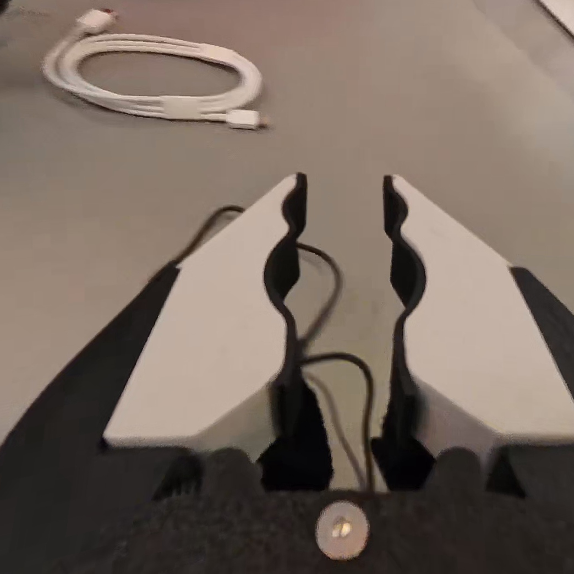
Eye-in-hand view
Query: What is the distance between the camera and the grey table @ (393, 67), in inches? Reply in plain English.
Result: It's 11.9 in away.
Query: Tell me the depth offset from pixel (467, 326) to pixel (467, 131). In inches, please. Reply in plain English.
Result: Roughly 8.4 in farther from the camera.
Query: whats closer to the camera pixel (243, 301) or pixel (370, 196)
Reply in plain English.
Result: Pixel (243, 301) is closest.
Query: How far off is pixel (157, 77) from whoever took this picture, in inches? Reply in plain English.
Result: That's 11.0 in.
